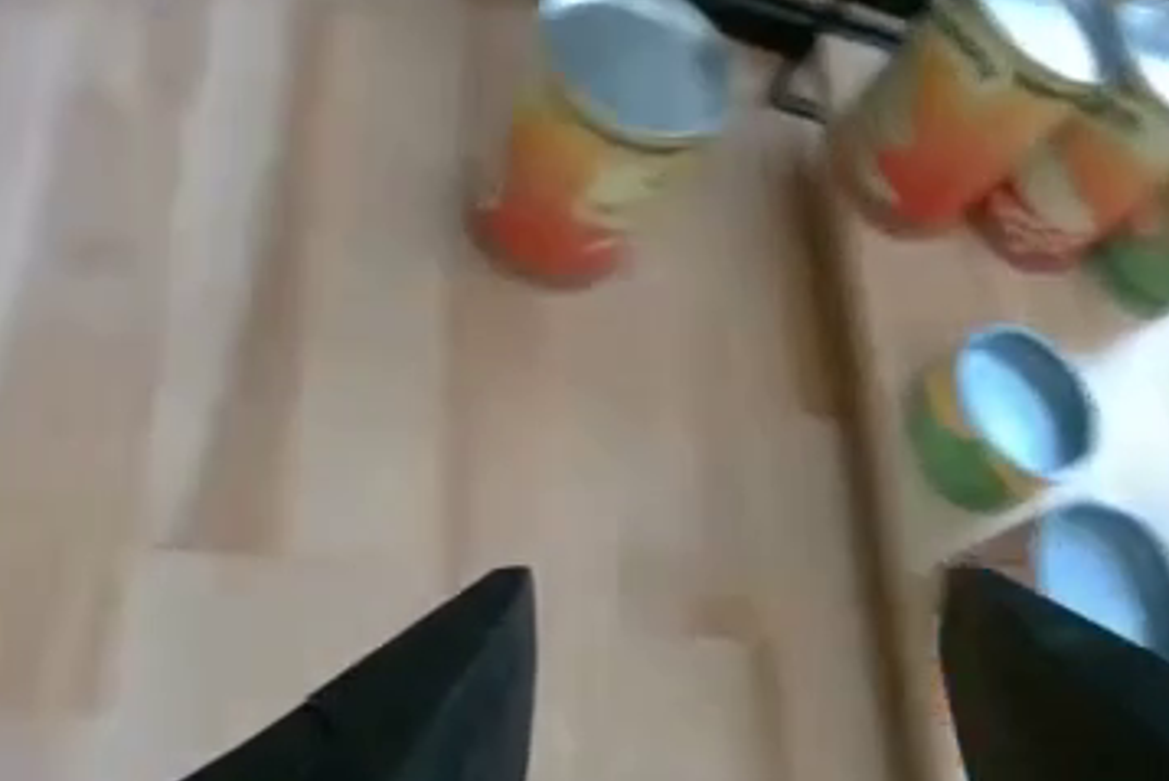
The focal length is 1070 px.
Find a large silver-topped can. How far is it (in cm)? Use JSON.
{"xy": [991, 73], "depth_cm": 37.1}
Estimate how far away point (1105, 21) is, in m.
0.388
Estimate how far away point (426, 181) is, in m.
0.411
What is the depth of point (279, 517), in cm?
33.6
